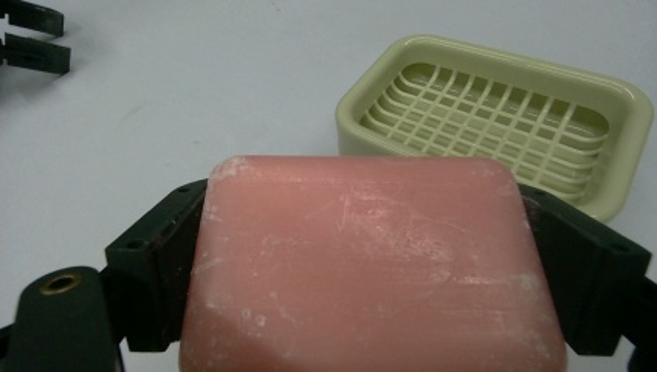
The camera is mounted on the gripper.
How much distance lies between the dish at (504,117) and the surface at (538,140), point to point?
Approx. 20 millimeters.

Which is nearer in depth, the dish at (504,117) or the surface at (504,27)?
The dish at (504,117).

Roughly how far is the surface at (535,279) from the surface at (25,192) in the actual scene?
Approx. 276 millimeters.

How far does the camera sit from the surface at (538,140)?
Approx. 167 millimeters.

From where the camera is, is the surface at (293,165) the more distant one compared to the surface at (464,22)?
No.

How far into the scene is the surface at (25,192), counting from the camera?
Approx. 213 millimeters.

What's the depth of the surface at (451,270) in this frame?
Approx. 64 millimeters.

